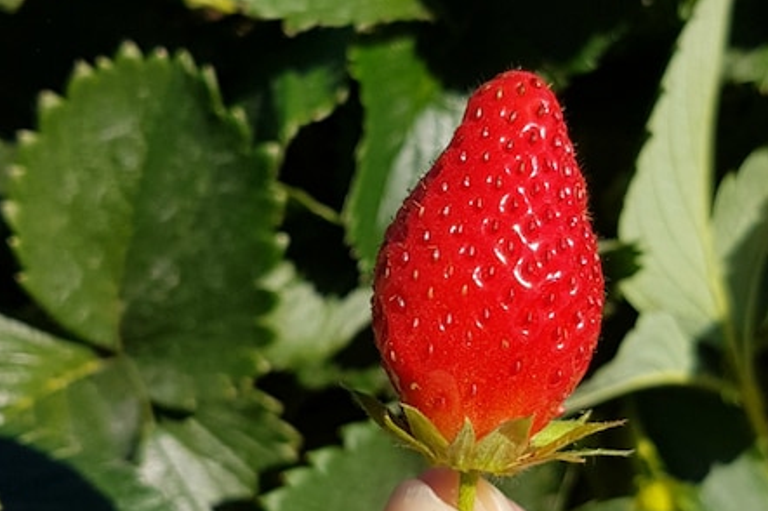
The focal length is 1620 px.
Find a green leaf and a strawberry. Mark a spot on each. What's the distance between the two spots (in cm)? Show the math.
Green leaf: pixel (150, 223), depth ≈ 25.3 cm
Strawberry: pixel (490, 273), depth ≈ 17.0 cm
Difference in the image plane ≈ 5.8 cm
Depth difference = 25.3 - 17.0 = 8.3 cm
Total distance = √(difference in the image plane² + depth difference²) = √(5.8² + 8.3²) = 10.1 cm
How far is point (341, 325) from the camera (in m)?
0.278
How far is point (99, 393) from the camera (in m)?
0.260
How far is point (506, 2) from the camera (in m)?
0.269
